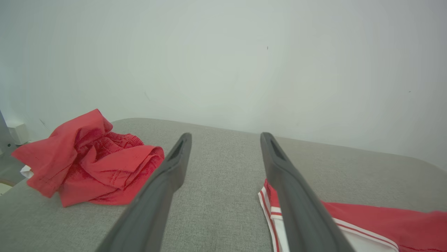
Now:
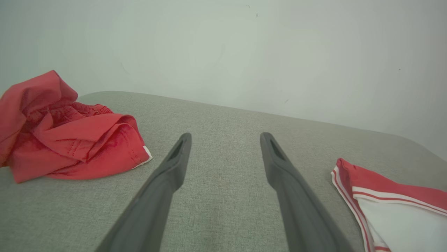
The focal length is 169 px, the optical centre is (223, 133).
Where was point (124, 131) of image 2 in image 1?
[155, 161]
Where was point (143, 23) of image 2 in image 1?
[165, 57]
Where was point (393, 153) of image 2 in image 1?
[406, 178]
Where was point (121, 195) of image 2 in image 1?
hidden
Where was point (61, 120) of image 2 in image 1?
[100, 150]
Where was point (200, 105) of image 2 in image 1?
[216, 131]
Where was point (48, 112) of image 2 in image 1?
[92, 145]
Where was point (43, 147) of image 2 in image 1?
[88, 176]
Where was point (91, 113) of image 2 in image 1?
[123, 142]
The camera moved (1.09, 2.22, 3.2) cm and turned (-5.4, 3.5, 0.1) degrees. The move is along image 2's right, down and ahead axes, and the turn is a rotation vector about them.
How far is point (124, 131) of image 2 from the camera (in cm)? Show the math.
Match in image 1: (155, 161)
Lens distortion: small
With the camera's turn undone = (155, 161) rotated by (5.4, -3.5, -0.1) degrees = (144, 145)
Disparity in x = 144 - 124 = 20 px
Pixels from centre = 144 - 223 = -79 px
Depth = (focal length * move right - pixels from centre * move ahead) / disparity = (169 * 1.09 - (-79) * 3.2) / 20 = (184.21 - (-252.8)) / 20 = 437.01 / 20 = 21.9 cm
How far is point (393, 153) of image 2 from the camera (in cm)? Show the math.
Match in image 1: (406, 178)
Lens distortion: too large to triangulate
Depth: about 39.6 cm
